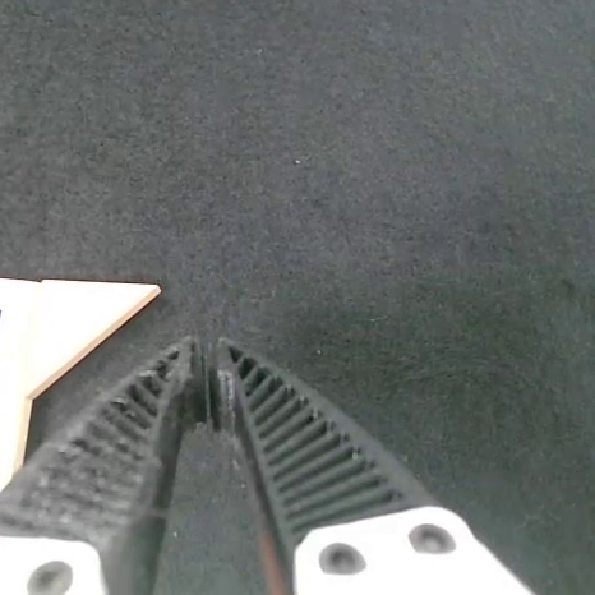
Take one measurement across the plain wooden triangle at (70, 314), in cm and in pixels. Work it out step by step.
True size ≈ 2.6 cm
Opposite edges: (42, 280), (96, 345)
Apparent size = √((96 − 42)² + (345 − 280)²) = 85 px
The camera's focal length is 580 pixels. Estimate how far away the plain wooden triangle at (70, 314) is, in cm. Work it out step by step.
Depth = focal length × true size / apparent size = 580 × 2.6 / 85 = 17.7 cm
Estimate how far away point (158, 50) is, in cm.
21.1
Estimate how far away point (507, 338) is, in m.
0.189
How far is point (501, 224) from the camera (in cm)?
20.1
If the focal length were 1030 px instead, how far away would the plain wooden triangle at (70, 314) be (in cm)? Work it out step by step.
Depth = focal length × true size / apparent size = 1030 × 2.6 / 85 = 31.5 cm
